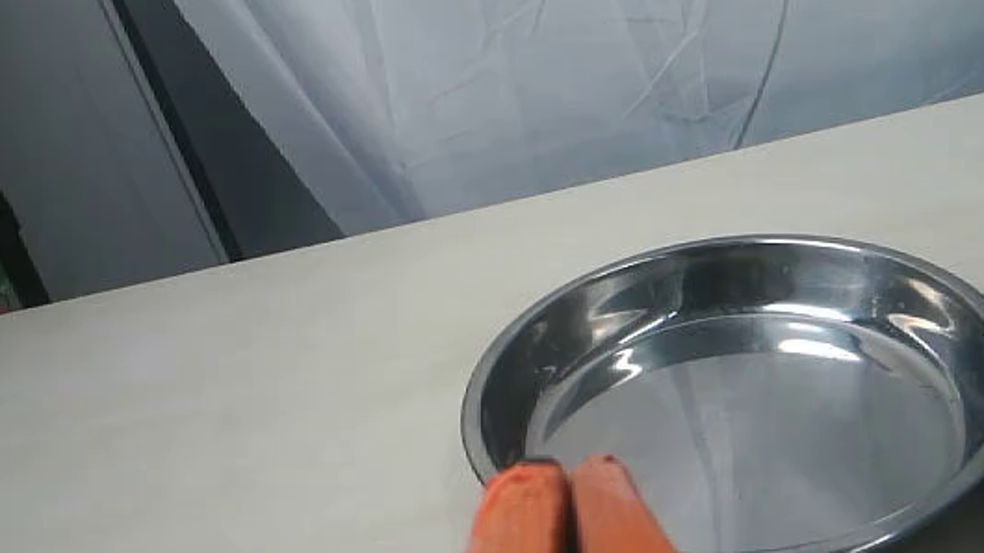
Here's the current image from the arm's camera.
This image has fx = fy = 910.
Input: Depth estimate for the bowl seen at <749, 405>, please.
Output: 41.6 cm.
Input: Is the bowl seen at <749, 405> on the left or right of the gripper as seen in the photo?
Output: Right.
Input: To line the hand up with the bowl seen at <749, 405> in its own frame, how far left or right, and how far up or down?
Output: 8.5 cm to the right and 12.8 cm down.
